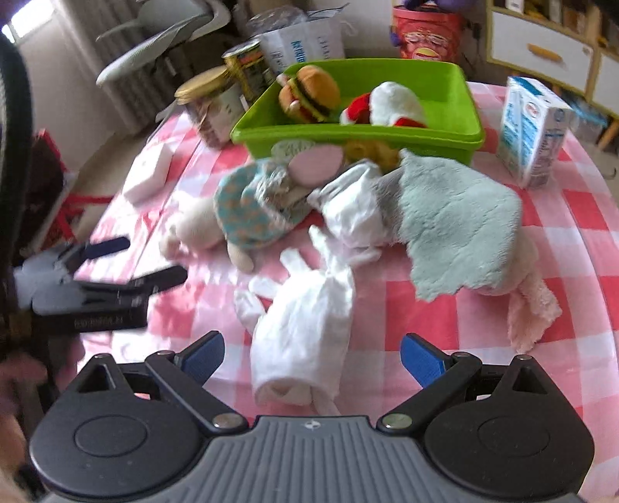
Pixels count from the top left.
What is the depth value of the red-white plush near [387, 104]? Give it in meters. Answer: around 0.255 meters
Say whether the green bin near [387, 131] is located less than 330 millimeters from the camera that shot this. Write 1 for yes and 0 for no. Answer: 1
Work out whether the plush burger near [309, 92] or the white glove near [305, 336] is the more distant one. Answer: the plush burger
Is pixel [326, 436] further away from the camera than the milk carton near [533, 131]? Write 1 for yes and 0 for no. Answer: 0
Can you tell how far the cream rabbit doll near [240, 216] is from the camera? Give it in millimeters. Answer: around 242 millimeters
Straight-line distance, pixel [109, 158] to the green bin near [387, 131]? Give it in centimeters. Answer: around 174.3 centimeters
